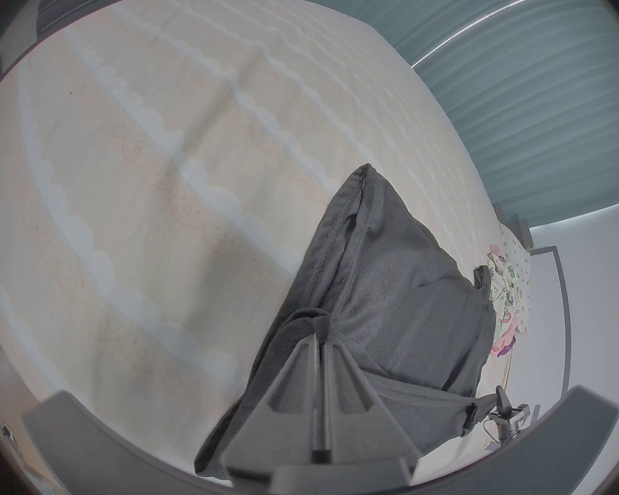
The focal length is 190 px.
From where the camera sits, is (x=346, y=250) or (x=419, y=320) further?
(x=419, y=320)

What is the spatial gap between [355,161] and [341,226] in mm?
83

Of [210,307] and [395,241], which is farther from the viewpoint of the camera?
[395,241]

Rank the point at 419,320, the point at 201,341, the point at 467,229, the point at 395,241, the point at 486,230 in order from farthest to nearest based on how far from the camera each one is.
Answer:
the point at 486,230 > the point at 467,229 > the point at 419,320 > the point at 395,241 > the point at 201,341

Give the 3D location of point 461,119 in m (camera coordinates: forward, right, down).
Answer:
(0.902, 1.072, -0.918)

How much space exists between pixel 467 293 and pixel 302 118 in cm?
39.3

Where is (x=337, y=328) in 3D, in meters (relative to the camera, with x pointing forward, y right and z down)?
(0.118, 0.018, 0.054)

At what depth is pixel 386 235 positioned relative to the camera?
0.521ft

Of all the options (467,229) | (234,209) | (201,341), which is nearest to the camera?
(201,341)

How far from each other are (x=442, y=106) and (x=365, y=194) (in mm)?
1503

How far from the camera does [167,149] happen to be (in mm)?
91

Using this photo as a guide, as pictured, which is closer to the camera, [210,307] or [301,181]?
[210,307]

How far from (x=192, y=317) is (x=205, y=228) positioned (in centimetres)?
5.0

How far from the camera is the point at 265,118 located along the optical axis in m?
0.132

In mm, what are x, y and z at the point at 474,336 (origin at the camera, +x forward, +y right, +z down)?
(277, 340, 188)

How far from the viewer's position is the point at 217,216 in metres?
0.104

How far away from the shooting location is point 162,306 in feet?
0.264

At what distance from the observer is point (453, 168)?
16.77 inches

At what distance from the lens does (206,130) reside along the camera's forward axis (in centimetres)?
10.6

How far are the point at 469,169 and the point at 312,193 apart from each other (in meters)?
0.947

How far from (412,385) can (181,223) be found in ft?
0.800

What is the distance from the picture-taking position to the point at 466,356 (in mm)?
247

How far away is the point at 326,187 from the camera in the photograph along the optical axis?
0.151 meters
